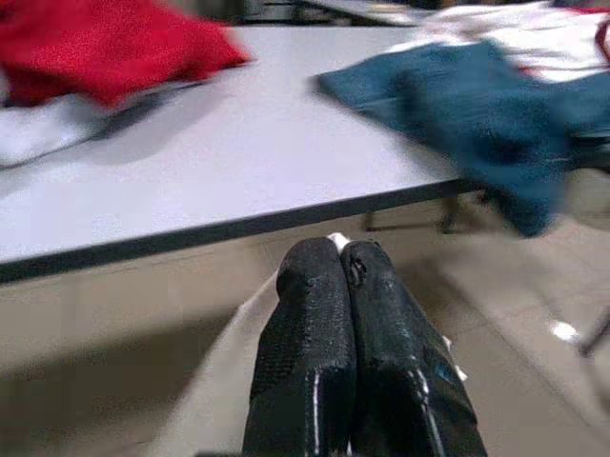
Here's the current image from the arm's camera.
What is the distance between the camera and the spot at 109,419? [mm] ~834 mm.
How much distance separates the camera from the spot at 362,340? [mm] ~62 mm.
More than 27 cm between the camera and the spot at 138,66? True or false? True.
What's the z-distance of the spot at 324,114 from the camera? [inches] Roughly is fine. ~15 in.
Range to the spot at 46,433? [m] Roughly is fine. ~0.81 m.
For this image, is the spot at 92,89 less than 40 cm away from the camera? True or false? True.
